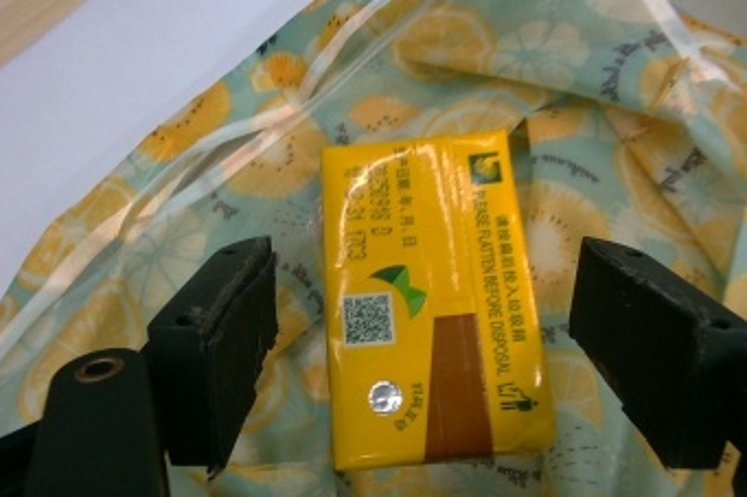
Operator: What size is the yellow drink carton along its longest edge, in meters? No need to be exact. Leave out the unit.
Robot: 0.06
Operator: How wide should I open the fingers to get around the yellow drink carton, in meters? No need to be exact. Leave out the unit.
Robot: 0.04
